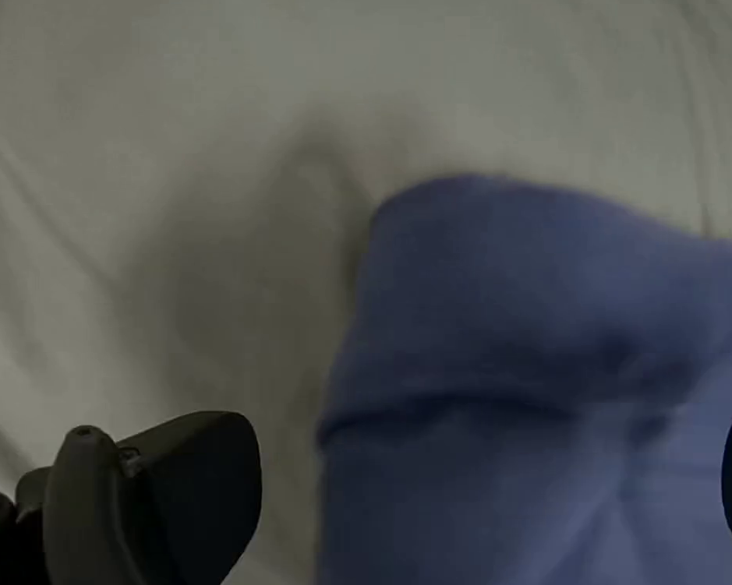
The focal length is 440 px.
1. Tell me the distance between the camera and the spot at pixel [182, 490]. (Unit: inches) Just the number.
2.8
2. So which is further, the spot at pixel [677, 39] or the spot at pixel [249, 153]?
spot at pixel [677, 39]
3. I need the actual distance from the spot at pixel [211, 352] to the spot at pixel [118, 375], not the on-screen one. (Unit: inches) Just the number.
1.6
4. How far away does the spot at pixel [429, 127] sit from the point where this was shot? (Unit: inches) Just the number.
6.4
5. What's the depth of the spot at pixel [365, 58] in this frame? (Unit: inches) Just the number.
6.6
6. The spot at pixel [429, 127] and the spot at pixel [365, 58]: distance? (Unit: inches) Just the number.
1.7
7. For this image, determine the depth of the spot at pixel [211, 352]. (Unit: inches) Just the number.
6.4
